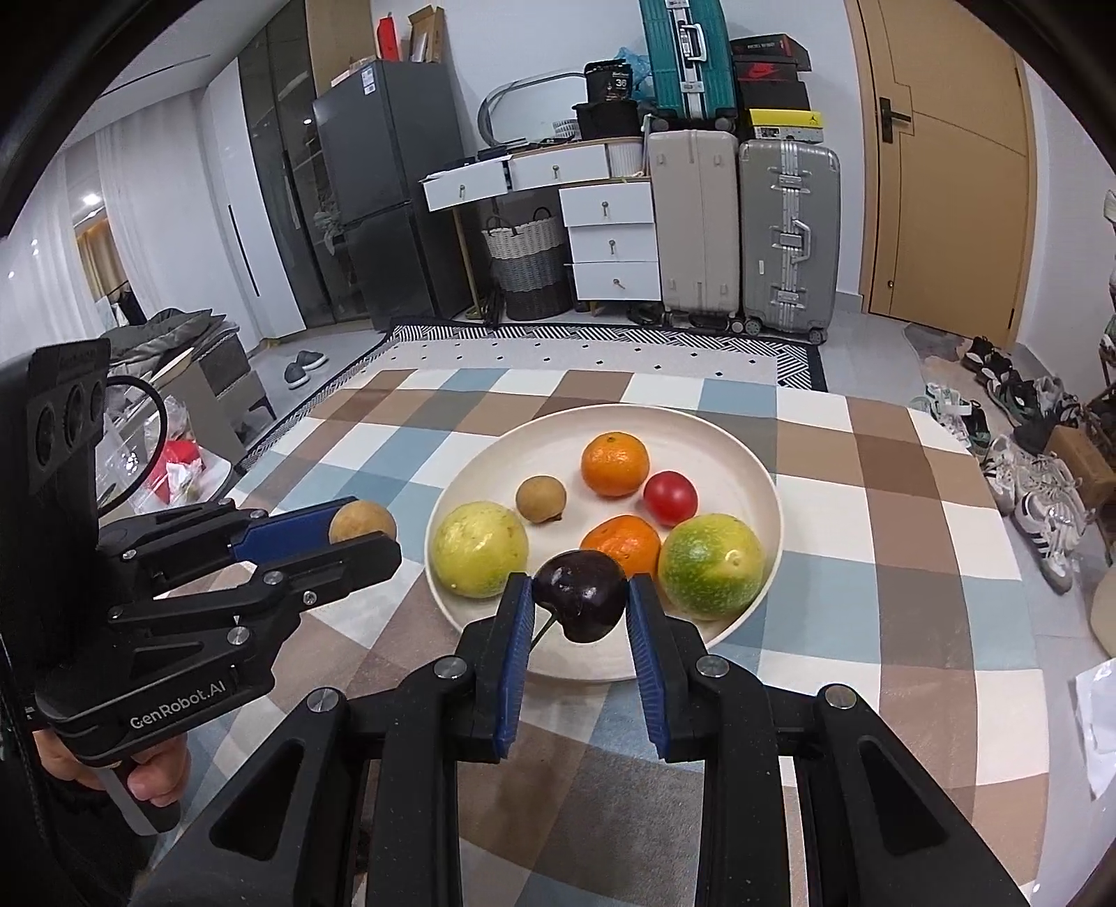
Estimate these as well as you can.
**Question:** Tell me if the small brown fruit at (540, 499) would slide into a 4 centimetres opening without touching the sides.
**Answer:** Yes.

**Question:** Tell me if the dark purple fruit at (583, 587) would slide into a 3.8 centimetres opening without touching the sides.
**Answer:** Yes.

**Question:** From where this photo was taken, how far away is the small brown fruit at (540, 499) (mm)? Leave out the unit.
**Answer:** 244

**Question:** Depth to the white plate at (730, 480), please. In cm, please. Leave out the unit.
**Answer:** 25.1

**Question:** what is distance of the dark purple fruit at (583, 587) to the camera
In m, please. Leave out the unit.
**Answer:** 0.112

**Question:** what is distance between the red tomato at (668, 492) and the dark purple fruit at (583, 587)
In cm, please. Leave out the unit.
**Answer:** 12.8

